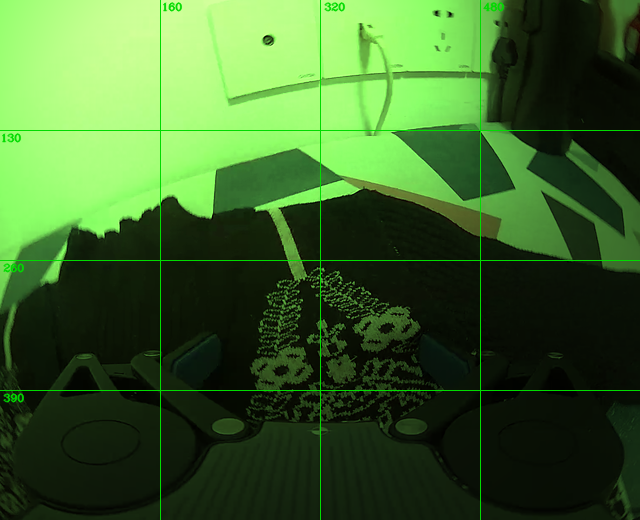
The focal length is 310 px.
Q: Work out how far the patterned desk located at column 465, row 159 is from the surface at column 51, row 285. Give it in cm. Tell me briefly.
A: About 35.7 cm.
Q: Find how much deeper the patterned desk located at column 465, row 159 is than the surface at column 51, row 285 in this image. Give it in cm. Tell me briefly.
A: Roughly 6.1 cm.
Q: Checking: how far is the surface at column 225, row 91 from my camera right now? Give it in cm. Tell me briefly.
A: I'd estimate 20.0 cm.
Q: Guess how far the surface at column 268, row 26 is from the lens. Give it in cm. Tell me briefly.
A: Roughly 17.0 cm from the viewpoint.
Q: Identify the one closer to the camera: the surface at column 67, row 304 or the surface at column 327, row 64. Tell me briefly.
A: The surface at column 67, row 304 sits closer.
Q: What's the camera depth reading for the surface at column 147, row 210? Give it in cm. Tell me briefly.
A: Depth: 22.3 cm.
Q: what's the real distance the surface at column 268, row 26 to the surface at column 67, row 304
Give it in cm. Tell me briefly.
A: That's roughly 23.5 cm.
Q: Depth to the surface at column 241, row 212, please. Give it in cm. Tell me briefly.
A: Looks like 20.3 cm.
